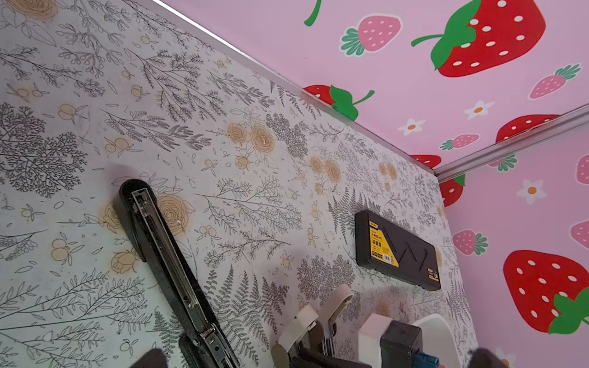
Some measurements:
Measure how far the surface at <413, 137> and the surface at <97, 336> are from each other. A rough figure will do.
71 cm
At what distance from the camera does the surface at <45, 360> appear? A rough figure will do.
23 cm
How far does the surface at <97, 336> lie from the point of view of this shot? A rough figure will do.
26 cm
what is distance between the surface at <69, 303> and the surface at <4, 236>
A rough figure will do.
6 cm
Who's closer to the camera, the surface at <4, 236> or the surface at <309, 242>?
The surface at <4, 236>
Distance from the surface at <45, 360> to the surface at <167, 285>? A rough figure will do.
9 cm
